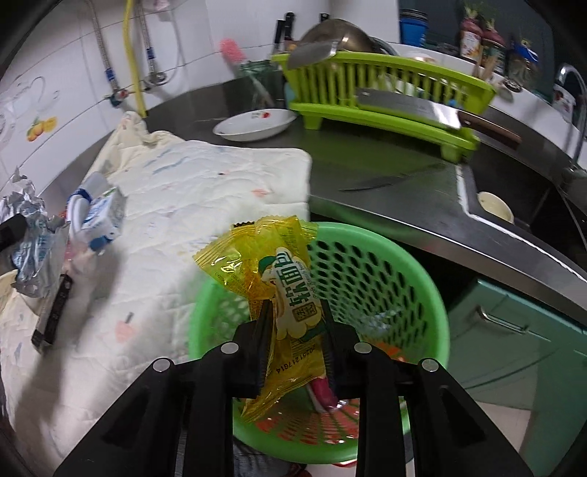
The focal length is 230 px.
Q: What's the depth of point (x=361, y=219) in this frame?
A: about 27.0 centimetres
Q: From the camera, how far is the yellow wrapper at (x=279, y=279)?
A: about 9.6 centimetres
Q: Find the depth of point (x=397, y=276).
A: about 25.7 centimetres
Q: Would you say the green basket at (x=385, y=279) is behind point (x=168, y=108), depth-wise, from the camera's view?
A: no
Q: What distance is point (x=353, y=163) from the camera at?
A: about 33.2 centimetres
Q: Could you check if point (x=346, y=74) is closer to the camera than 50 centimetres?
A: yes
